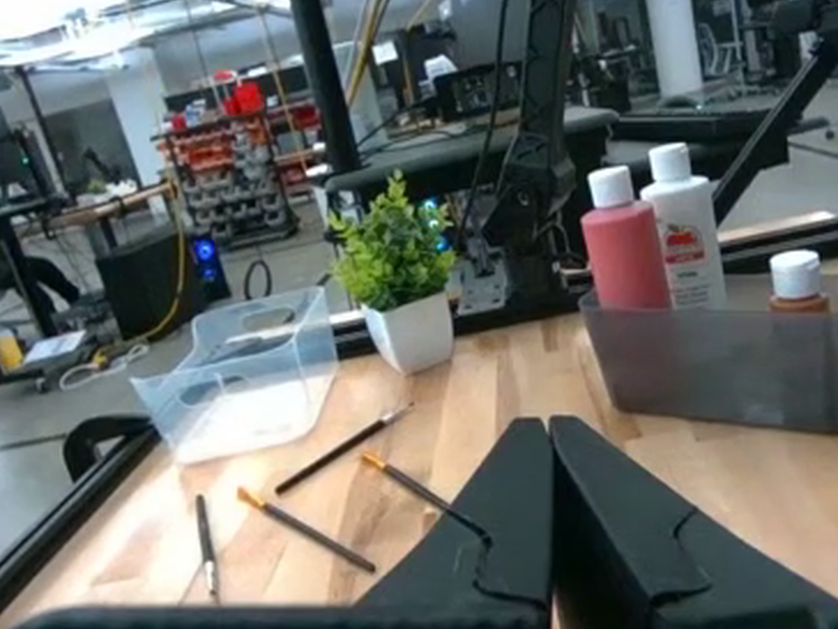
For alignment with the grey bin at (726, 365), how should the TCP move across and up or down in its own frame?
right: 0.142 meters; down: 0.130 meters
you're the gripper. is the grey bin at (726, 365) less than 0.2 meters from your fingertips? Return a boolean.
false
